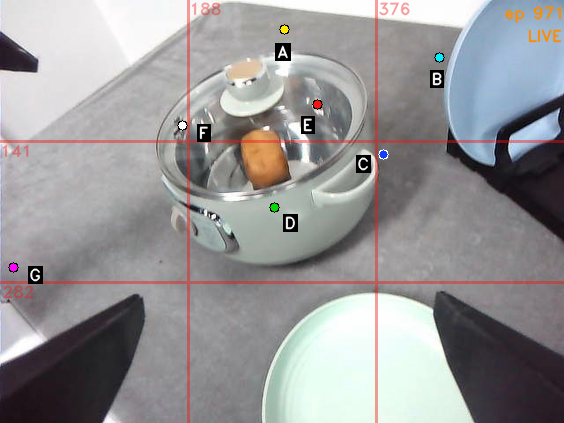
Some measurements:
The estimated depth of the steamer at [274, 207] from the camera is 379 mm.
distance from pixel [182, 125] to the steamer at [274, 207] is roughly 183 mm
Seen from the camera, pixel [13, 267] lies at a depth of 576 mm.
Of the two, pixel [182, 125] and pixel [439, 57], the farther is pixel [439, 57].
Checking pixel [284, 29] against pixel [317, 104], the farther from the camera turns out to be pixel [284, 29].
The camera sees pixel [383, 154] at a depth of 557 mm.
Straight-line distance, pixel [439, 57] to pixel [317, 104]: 299 mm.
